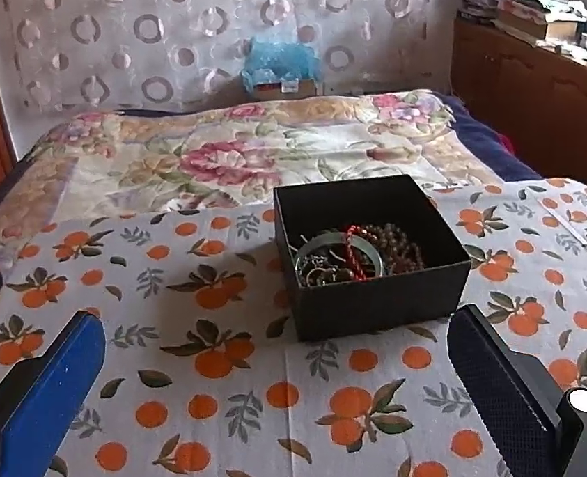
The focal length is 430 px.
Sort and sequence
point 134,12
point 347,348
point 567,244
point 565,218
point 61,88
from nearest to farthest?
1. point 347,348
2. point 567,244
3. point 565,218
4. point 134,12
5. point 61,88

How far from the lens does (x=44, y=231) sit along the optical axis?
41.2cm

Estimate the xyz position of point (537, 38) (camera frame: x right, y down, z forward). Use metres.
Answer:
(1.064, -0.823, 1.477)

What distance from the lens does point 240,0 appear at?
1821 mm

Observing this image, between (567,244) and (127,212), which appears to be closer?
(567,244)

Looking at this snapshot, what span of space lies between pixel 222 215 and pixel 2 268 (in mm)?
536

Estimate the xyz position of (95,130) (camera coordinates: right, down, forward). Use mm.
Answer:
(-649, -342, 1262)

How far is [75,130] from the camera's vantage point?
4.076 ft

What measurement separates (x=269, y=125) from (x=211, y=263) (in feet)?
3.401

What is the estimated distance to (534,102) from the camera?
1575 mm

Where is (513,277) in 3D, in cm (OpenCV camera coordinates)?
(19.9, 3.9, 35.2)

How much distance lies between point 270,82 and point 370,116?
0.721m

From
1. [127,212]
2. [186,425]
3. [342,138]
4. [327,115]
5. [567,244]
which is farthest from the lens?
[327,115]

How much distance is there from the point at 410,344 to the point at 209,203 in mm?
654

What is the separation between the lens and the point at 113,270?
14.53 inches

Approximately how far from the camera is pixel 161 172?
3.708 ft

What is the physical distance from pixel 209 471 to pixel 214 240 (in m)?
0.227

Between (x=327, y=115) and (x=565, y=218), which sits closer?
(x=565, y=218)

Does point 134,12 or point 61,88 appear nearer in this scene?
point 134,12

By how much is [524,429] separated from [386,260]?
0.287 meters

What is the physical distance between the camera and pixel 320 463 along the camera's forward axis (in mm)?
233

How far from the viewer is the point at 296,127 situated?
1.334 metres

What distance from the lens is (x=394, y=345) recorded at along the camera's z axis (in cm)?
30.4
